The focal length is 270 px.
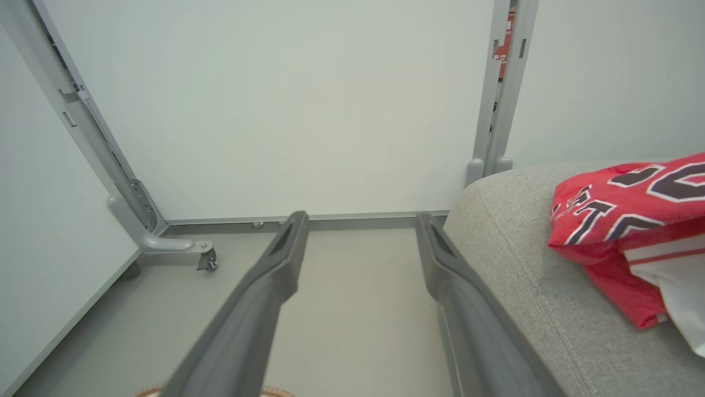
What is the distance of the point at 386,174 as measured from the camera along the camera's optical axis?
2.410 ft

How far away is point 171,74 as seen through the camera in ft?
2.044

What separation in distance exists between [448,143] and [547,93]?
9.31 inches

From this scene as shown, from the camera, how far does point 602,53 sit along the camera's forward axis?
21.43 inches

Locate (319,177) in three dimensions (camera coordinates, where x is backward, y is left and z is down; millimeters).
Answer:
(-754, 92, -54)

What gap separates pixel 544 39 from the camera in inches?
21.36

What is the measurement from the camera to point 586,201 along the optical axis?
21.7 cm

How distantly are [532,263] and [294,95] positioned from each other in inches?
22.48

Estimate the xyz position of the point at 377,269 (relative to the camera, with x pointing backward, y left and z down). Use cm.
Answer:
(-72.6, -6.6, 19.4)

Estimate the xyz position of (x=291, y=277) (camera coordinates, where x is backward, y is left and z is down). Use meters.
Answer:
(-0.088, 0.020, 0.026)

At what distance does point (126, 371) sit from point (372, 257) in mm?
619

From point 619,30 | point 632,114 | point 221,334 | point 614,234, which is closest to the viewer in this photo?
point 221,334

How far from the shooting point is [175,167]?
76.7 cm

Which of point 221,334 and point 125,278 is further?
point 125,278

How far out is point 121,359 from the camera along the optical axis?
0.584 m

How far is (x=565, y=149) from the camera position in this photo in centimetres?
66.4

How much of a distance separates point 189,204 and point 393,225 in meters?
0.645

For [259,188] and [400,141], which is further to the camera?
[259,188]

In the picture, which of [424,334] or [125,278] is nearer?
[424,334]

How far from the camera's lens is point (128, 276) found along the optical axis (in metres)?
0.782

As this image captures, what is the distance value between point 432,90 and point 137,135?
2.538 feet

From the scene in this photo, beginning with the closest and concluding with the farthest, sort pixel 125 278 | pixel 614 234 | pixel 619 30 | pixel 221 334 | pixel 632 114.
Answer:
pixel 221 334 < pixel 614 234 < pixel 619 30 < pixel 632 114 < pixel 125 278

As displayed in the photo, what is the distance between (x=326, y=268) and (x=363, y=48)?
54.9 centimetres
